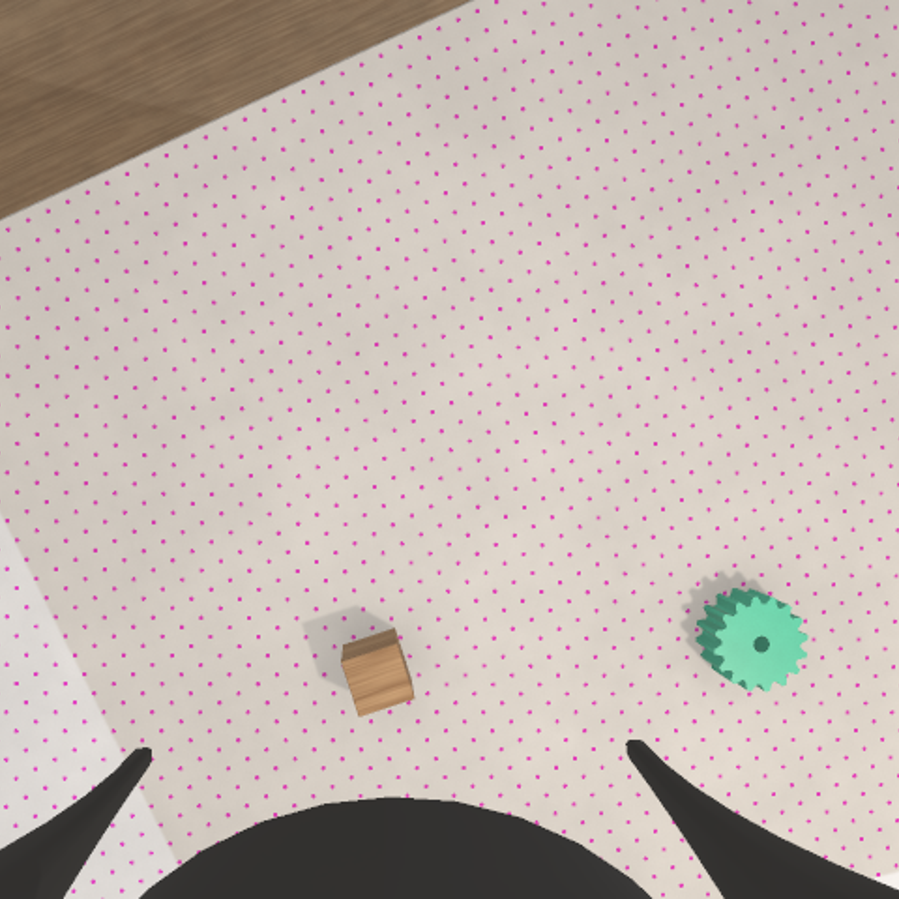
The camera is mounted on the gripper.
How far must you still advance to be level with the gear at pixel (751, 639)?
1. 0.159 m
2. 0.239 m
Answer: 2.
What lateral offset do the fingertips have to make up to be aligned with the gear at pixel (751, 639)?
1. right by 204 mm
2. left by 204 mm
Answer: 1.
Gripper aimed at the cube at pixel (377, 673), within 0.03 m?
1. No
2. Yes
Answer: 1.
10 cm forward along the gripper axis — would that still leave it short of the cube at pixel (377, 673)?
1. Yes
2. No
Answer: 1.
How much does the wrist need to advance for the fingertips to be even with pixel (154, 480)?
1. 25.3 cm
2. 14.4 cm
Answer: 1.
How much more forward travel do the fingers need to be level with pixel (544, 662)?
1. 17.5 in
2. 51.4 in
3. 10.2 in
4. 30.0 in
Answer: 3.
